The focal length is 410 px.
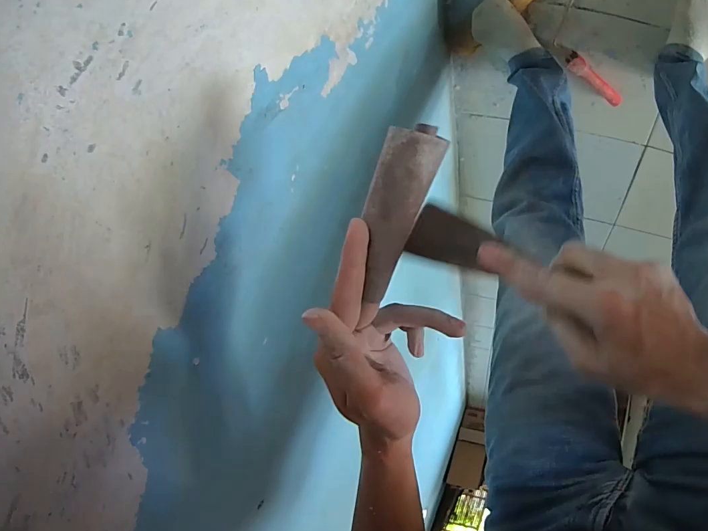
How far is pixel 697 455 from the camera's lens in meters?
0.26

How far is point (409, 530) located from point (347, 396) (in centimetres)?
15.5

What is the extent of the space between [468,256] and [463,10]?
0.66 metres

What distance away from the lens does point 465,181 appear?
111.2 centimetres

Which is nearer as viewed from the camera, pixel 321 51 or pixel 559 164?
pixel 321 51

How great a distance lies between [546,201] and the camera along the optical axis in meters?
0.51

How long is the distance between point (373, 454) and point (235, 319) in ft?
0.64

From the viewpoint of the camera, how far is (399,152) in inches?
8.57

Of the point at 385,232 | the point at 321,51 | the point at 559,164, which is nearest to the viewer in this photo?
the point at 385,232

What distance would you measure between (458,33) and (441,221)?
643 mm

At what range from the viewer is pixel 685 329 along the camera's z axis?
0.576 ft

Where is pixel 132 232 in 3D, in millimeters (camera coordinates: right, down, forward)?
(-156, -24, 257)

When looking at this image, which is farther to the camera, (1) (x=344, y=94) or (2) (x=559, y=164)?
(2) (x=559, y=164)

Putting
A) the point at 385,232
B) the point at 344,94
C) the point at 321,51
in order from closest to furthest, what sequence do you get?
the point at 385,232 → the point at 321,51 → the point at 344,94

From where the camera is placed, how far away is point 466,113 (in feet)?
2.97

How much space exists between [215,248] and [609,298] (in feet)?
0.99

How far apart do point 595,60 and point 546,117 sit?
0.24 metres

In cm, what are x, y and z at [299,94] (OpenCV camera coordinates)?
(-6.0, -17.1, 38.9)

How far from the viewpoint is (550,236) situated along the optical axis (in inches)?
18.39

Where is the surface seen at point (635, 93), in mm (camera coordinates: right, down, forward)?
(550, -369, 639)

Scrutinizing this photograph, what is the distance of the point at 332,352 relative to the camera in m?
0.22

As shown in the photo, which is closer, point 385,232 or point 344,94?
point 385,232

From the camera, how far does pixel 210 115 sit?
11.68 inches
